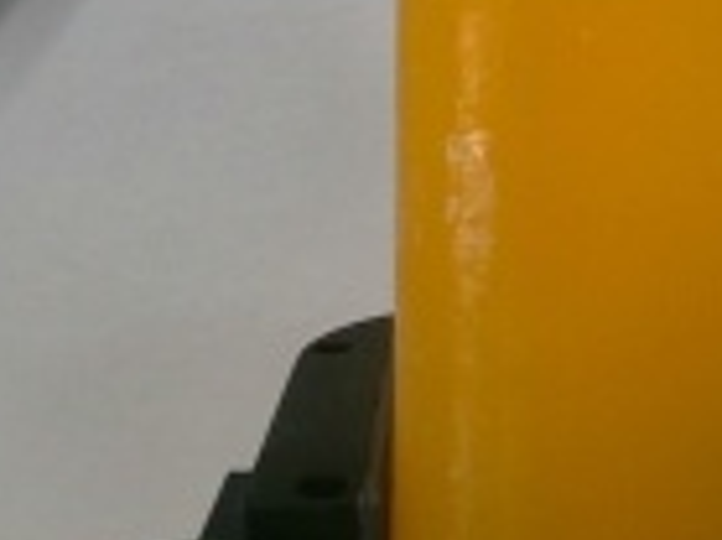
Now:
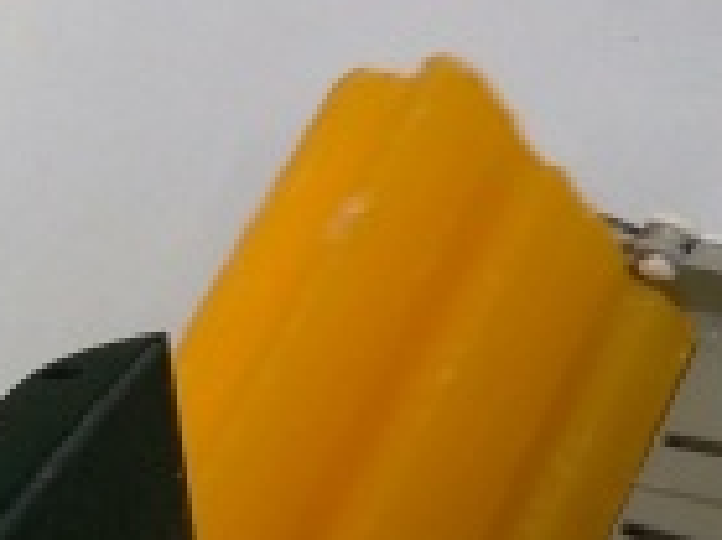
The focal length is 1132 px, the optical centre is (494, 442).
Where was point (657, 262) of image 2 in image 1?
out of view
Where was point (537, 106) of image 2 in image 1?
out of view
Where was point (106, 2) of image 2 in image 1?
out of view
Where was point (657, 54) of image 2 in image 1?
out of view
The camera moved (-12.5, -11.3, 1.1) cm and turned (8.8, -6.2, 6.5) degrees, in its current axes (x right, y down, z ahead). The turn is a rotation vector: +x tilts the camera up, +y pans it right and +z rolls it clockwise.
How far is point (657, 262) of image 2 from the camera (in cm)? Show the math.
Same point in image 1: out of view, so can't triangulate
Depth ≈ 19.3 cm
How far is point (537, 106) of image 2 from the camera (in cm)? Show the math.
Same point in image 1: out of view, so can't triangulate
Depth ≈ 25.3 cm
